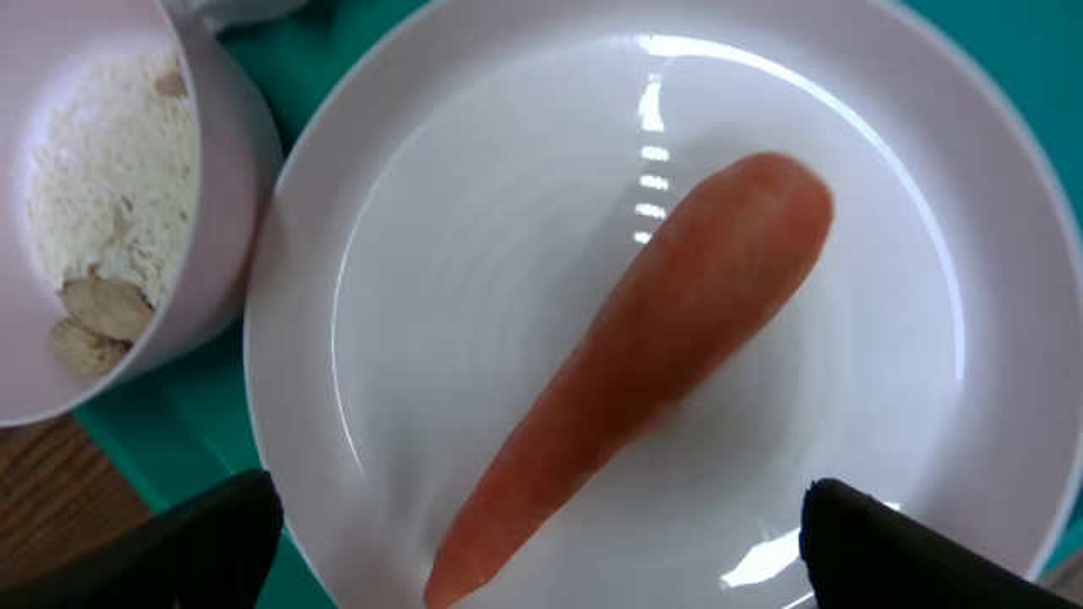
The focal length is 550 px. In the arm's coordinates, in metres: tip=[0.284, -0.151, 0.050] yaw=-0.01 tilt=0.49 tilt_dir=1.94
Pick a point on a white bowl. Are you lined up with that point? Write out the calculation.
White bowl: at (58, 32)
Going straight down, the gripper lands at: (569, 446)
Offset right in the picture: about -0.152 m
Offset up in the picture: about 0.112 m
Picture right, in the arm's axes = (cos(yaw), sin(yaw)) = (cos(-0.01), sin(-0.01)) = (1.000, -0.010)
Picture up, in the arm's axes = (-sin(yaw), cos(yaw)) = (0.010, 1.000)
Move = offset right * picture right + offset up * picture up = -0.152 * (1.000, -0.010) + 0.112 * (0.010, 1.000) = (-0.151, 0.114) m
Target = tip + move = (0.284, -0.151) + (-0.151, 0.114) = (0.133, -0.037) m
Distance to move = sqrt((-0.151)^2 + 0.114^2) = 0.189 m
Lined up (within 0.02 m)? 0.189 >= 0.02, so no
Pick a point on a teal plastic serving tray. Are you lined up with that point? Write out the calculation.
Teal plastic serving tray: at (166, 423)
Going straight down, the gripper lands at: (569, 446)
Offset right in the picture: about -0.128 m
Offset up in the picture: about -0.004 m
Picture right, in the arm's axes = (cos(yaw), sin(yaw)) = (cos(-0.01), sin(-0.01)) = (1.000, -0.010)
Picture up, in the arm's axes = (-sin(yaw), cos(yaw)) = (0.010, 1.000)
Move = offset right * picture right + offset up * picture up = -0.128 * (1.000, -0.010) + (-0.004) * (0.010, 1.000) = (-0.128, -0.003) m
Target = tip + move = (0.284, -0.151) + (-0.128, -0.003) = (0.156, -0.154) m
Distance to move = sqrt((-0.128)^2 + (-0.003)^2) = 0.128 m
Lined up (within 0.02 m)? 0.128 >= 0.02, so no
